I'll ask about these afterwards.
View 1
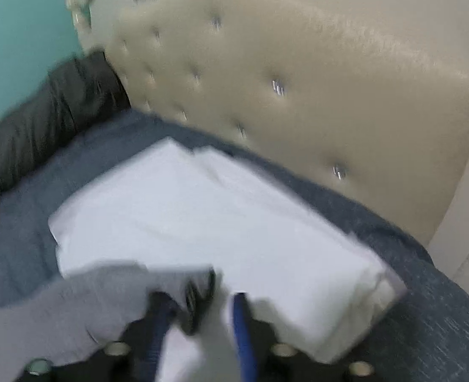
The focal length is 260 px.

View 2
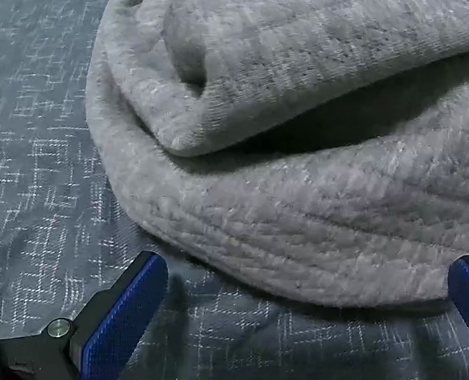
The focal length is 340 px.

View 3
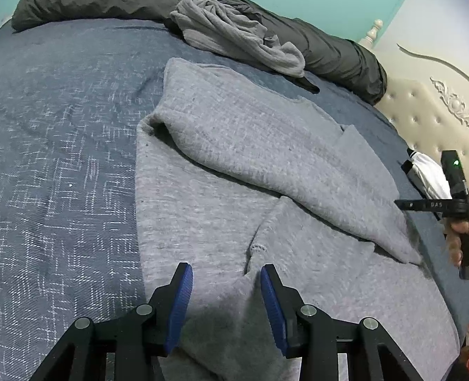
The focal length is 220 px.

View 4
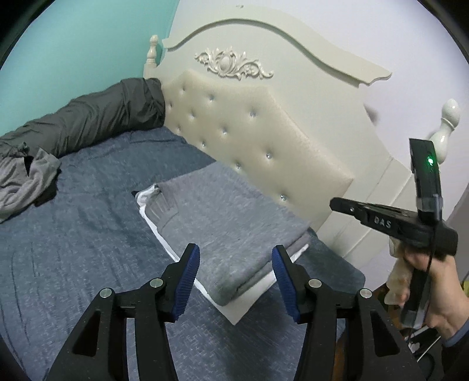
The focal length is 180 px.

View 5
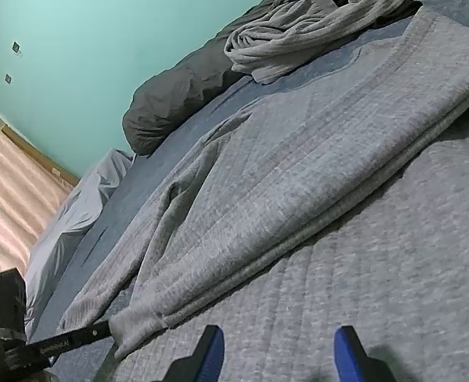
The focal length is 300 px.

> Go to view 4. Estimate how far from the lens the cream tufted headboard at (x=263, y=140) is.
50.6 cm
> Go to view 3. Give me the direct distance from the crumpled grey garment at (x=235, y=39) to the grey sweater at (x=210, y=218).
47.2 cm
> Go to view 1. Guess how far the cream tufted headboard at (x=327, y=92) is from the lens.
25.9 cm
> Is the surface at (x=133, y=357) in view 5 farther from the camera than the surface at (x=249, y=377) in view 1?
yep
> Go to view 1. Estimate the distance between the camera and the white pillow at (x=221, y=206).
20.1 cm
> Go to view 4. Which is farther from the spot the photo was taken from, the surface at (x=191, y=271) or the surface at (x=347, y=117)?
the surface at (x=347, y=117)
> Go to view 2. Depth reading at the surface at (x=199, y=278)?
14.6 cm
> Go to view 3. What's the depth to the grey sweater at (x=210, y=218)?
14.8 cm
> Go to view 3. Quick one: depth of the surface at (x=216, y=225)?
14.6 cm
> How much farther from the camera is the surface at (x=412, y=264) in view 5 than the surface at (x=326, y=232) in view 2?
2.9 cm
